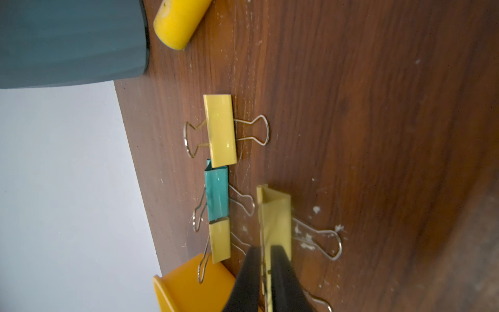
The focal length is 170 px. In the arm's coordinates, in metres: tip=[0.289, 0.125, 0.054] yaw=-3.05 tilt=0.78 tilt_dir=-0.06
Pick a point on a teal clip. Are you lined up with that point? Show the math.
Teal clip: pixel (215, 174)
Going straight down, the gripper lands at: (297, 220)
Error right in the image: about -0.076 m
Error up in the image: about 0.011 m
Image right, in the arm's axes = (cos(yaw), sin(yaw)) = (cos(-3.05), sin(-3.05)) = (-0.996, -0.091)
Image up, in the arm's axes = (-sin(yaw), cos(yaw)) = (0.091, -0.996)
Move = error right * image right + error up * image up = -0.076 * (-0.996, -0.091) + 0.011 * (0.091, -0.996) = (0.077, -0.004) m
Goal = tip + move = (0.289, 0.125) + (0.077, -0.004) = (0.366, 0.121) m
Length of the move = sqrt(0.077^2 + (-0.004)^2) = 0.077 m
Lined up (within 0.02 m)? 0.077 >= 0.02, so no
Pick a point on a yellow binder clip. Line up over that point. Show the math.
Yellow binder clip: pixel (219, 121)
Going straight down, the gripper lands at: (297, 220)
Error right in the image: about -0.064 m
Error up in the image: about 0.057 m
Image right, in the arm's axes = (cos(yaw), sin(yaw)) = (cos(-3.05), sin(-3.05)) = (-0.996, -0.091)
Image up, in the arm's axes = (-sin(yaw), cos(yaw)) = (0.091, -0.996)
Move = error right * image right + error up * image up = -0.064 * (-0.996, -0.091) + 0.057 * (0.091, -0.996) = (0.069, -0.051) m
Goal = tip + move = (0.289, 0.125) + (0.069, -0.051) = (0.358, 0.074) m
Length of the move = sqrt(0.069^2 + (-0.051)^2) = 0.086 m
Already lined up (within 0.02 m)? 0.086 >= 0.02, so no
